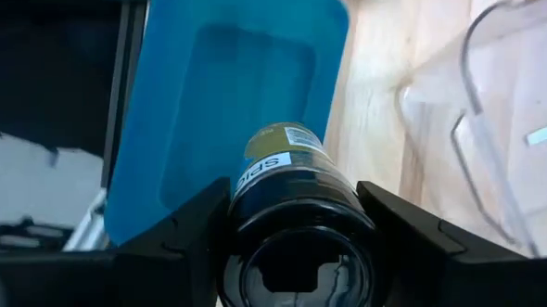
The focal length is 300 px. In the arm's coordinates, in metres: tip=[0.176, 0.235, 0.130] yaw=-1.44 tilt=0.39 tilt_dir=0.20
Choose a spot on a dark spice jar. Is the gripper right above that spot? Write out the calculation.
Dark spice jar: at (286, 167)
Spot straight below the gripper: (296, 192)
Error right in the picture ≈ -0.004 m
Error up in the picture ≈ 0.011 m
Picture right, in the arm's axes = (cos(yaw), sin(yaw)) = (cos(-1.44), sin(-1.44)) = (0.130, -0.991)
Picture up, in the arm's axes = (-sin(yaw), cos(yaw)) = (0.991, 0.130)
Move = error right × picture right + error up × picture up = -0.004 × (0.130, -0.991) + 0.011 × (0.991, 0.130) = (0.010, 0.005) m
New position = tip + move = (0.176, 0.235) + (0.010, 0.005) = (0.186, 0.240) m
Distance to move = √(0.010² + 0.005²) = 0.011 m
Lined up (within 0.02 m)? 0.011 < 0.02, so yes
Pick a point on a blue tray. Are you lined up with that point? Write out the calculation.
Blue tray: at (221, 83)
Spot straight below the gripper: (296, 192)
Error right in the picture ≈ -0.053 m
Error up in the picture ≈ 0.072 m
Picture right, in the arm's axes = (cos(yaw), sin(yaw)) = (cos(-1.44), sin(-1.44)) = (0.130, -0.991)
Picture up, in the arm's axes = (-sin(yaw), cos(yaw)) = (0.991, 0.130)
Move = error right × picture right + error up × picture up = -0.053 × (0.130, -0.991) + 0.072 × (0.991, 0.130) = (0.064, 0.062) m
New position = tip + move = (0.176, 0.235) + (0.064, 0.062) = (0.240, 0.297) m
Distance to move = √(0.064² + 0.062²) = 0.089 m
Lined up (within 0.02 m)? 0.089 ≥ 0.02, so no
